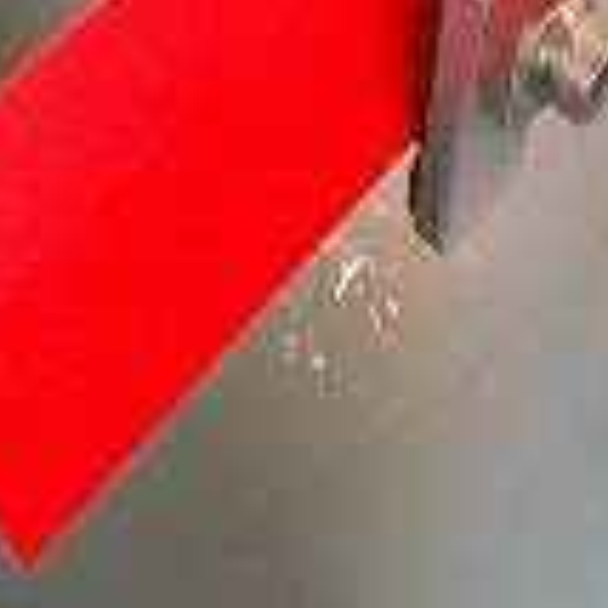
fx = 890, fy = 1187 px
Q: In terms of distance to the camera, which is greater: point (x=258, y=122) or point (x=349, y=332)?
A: point (x=349, y=332)
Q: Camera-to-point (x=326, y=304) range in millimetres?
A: 272mm
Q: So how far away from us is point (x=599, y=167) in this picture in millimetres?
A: 301mm
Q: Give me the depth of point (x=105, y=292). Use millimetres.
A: 106mm
